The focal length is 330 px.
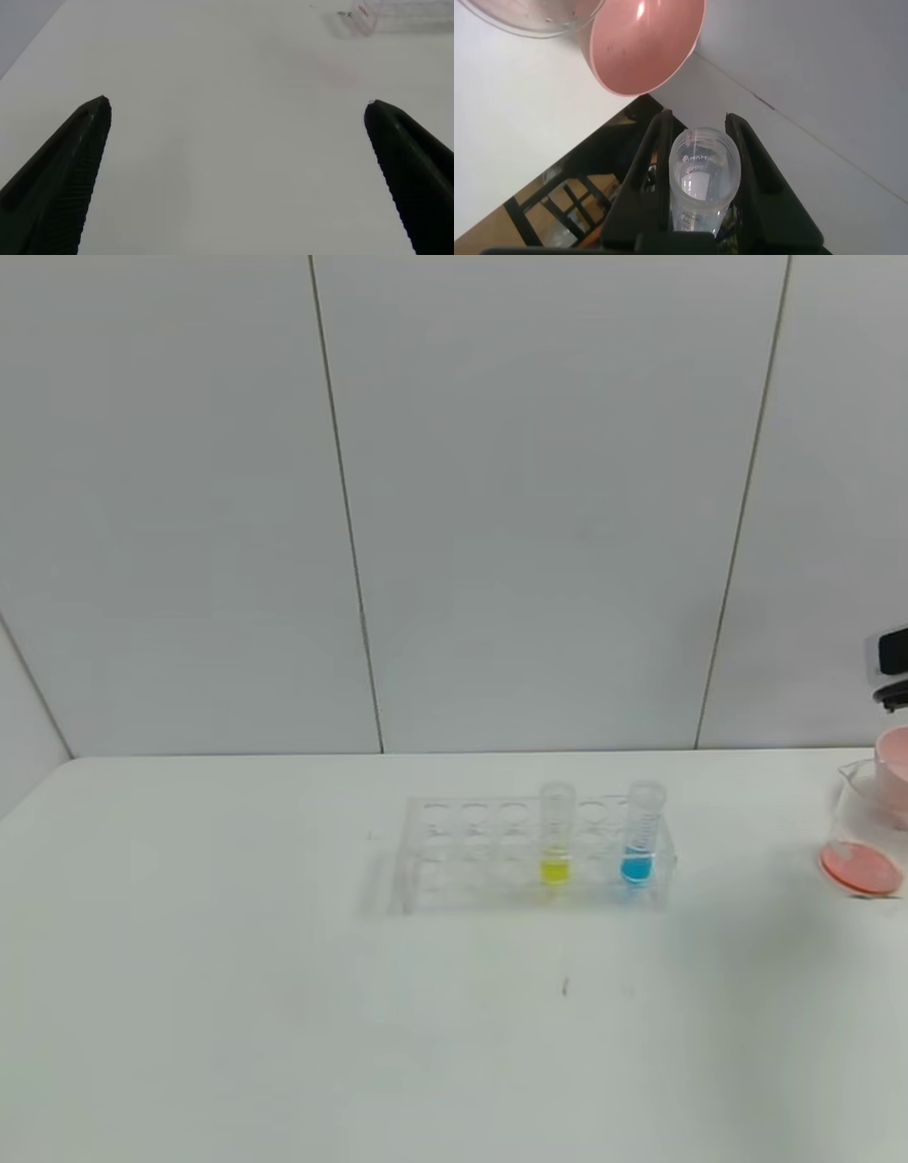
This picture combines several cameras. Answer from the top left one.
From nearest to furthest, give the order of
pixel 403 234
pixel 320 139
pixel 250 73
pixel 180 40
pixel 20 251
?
pixel 20 251
pixel 403 234
pixel 320 139
pixel 250 73
pixel 180 40

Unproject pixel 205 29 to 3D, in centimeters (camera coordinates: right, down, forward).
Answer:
(-3.1, -13.9, 46.4)

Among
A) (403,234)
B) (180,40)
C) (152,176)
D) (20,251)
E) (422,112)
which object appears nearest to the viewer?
(20,251)

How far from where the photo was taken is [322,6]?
0.513 meters

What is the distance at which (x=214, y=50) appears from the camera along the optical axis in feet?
1.387

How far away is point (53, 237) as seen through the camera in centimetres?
7.2

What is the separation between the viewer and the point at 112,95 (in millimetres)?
354

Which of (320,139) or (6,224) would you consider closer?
(6,224)

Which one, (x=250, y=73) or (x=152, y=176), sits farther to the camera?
(x=250, y=73)

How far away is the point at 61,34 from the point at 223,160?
1.078ft

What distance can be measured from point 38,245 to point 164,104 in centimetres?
28.5

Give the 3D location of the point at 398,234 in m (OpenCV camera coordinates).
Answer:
(0.121, 0.075, 0.242)

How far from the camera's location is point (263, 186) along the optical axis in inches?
10.65

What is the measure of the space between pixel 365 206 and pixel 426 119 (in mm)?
134

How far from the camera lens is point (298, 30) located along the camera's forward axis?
0.460m

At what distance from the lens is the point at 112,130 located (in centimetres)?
31.4

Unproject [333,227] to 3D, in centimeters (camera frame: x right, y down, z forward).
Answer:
(7.7, 7.2, 24.5)

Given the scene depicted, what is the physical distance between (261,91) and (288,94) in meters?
0.028

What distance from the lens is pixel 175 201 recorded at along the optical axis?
0.846ft

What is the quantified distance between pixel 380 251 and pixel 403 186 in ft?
0.535

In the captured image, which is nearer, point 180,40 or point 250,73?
point 250,73

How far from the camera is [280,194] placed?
265mm

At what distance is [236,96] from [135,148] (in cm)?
12.0
